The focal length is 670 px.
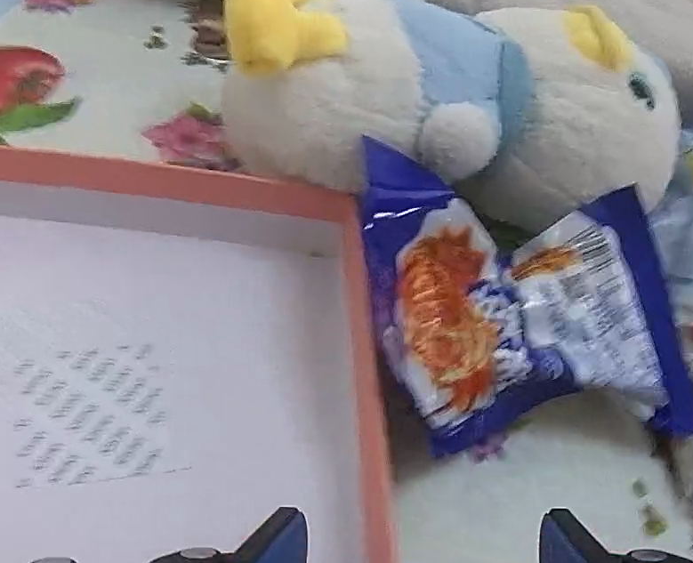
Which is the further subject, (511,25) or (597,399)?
(511,25)

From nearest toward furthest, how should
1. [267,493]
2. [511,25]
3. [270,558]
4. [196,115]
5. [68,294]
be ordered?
[270,558] → [267,493] → [68,294] → [511,25] → [196,115]

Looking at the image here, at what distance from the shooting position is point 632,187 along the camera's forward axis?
271mm

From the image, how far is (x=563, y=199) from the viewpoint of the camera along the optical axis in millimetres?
278

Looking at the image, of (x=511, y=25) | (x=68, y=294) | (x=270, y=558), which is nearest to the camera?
(x=270, y=558)

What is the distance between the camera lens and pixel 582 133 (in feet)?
0.88

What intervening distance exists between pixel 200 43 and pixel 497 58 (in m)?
0.19

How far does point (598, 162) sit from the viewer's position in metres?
0.27

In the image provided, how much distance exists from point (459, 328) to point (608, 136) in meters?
0.12

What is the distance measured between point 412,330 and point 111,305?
0.354 feet

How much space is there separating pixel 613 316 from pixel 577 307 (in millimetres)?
16

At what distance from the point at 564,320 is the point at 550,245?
1.38 inches

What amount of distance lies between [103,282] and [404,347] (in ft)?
0.37

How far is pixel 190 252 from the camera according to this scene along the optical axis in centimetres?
25.8

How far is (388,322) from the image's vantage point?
21.8cm

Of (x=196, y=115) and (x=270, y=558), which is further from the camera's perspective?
(x=196, y=115)

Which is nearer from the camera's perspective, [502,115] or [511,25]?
[502,115]

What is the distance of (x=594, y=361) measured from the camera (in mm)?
243

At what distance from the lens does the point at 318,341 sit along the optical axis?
0.802 ft

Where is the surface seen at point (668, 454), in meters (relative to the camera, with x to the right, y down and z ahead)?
(0.138, 0.072, 0.257)

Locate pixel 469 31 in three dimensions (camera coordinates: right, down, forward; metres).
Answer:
(0.051, -0.110, 0.275)

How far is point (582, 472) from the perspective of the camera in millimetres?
238

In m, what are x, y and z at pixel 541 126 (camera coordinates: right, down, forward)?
(0.081, -0.067, 0.270)
